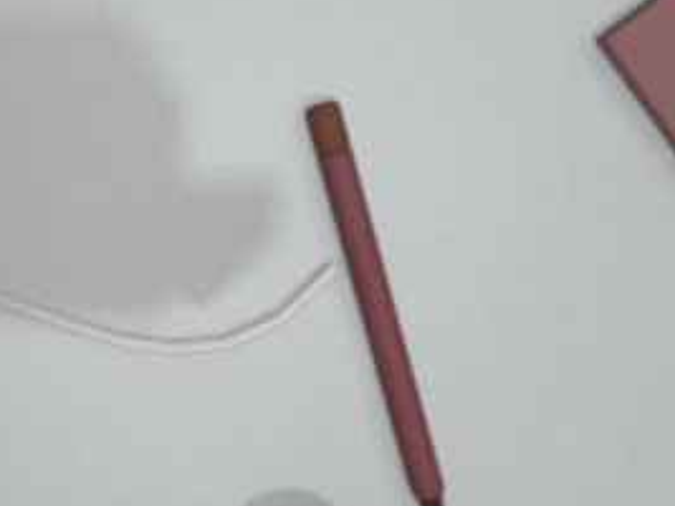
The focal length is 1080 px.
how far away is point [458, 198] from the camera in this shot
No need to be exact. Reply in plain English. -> The distance from the camera to point [458, 198] is 29 centimetres.
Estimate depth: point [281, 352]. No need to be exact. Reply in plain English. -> Looking through the camera, point [281, 352] is about 29 centimetres away.
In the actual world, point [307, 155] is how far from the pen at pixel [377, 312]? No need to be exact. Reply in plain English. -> The distance separating point [307, 155] and the pen at pixel [377, 312] is roughly 4 centimetres.
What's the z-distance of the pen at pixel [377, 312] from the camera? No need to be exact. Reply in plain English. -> The camera's distance to the pen at pixel [377, 312] comes out to 29 centimetres.
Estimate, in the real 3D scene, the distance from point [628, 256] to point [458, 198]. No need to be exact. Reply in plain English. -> The distance of point [628, 256] from point [458, 198] is about 5 centimetres.
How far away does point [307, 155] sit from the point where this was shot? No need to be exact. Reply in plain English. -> The camera sees point [307, 155] at a depth of 28 centimetres.
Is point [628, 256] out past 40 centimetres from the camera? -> No.
